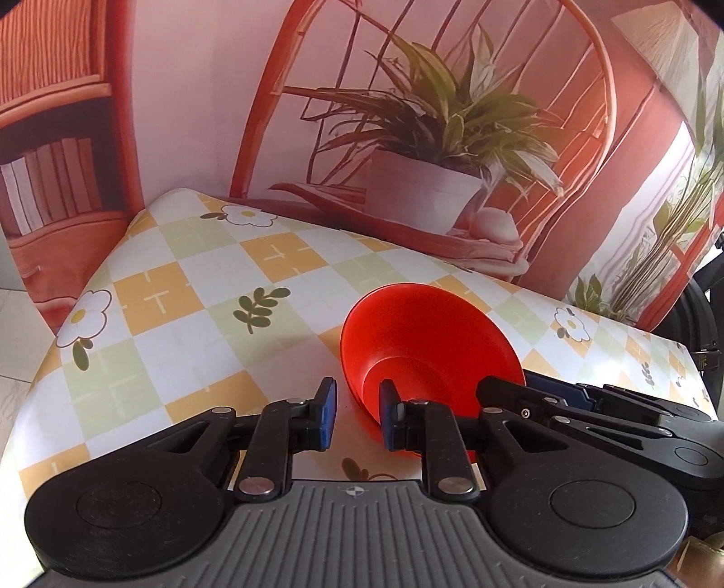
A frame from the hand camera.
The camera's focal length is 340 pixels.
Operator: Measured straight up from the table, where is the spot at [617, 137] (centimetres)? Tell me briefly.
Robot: Its height is 21.6 centimeters.
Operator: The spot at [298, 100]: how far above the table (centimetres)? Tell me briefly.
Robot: Its height is 10.9 centimeters.
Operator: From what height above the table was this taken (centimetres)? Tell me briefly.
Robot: It's 18.3 centimeters up.
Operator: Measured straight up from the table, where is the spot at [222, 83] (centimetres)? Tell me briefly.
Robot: Its height is 11.8 centimeters.
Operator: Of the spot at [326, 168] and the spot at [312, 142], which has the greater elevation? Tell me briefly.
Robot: It's the spot at [312, 142].
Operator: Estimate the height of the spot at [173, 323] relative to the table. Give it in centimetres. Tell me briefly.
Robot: It's 0.0 centimeters up.
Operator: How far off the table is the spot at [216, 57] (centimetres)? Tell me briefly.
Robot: Its height is 14.4 centimeters.
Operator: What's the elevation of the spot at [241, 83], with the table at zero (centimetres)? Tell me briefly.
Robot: It's 12.0 centimeters up.
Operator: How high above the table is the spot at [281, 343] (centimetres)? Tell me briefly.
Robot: Its height is 0.0 centimeters.
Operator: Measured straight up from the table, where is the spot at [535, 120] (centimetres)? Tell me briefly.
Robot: Its height is 17.1 centimeters.
